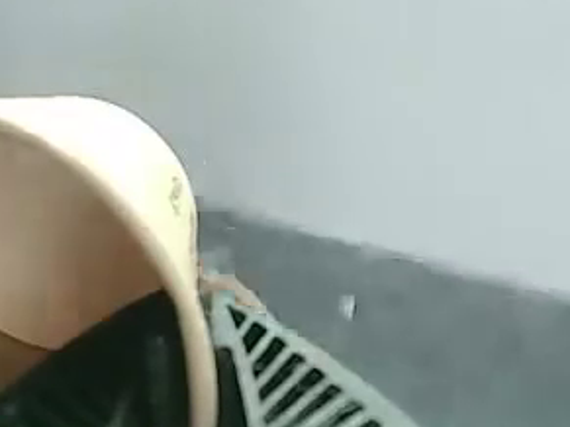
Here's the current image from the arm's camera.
depth at the spot at (426, 102):
451 millimeters
camera proximity the spot at (177, 132) vs the spot at (390, 63):
the spot at (390, 63)
distant one of the spot at (414, 328), the spot at (541, 55):
the spot at (414, 328)
the spot at (451, 241) z distance from camera:
520 millimeters
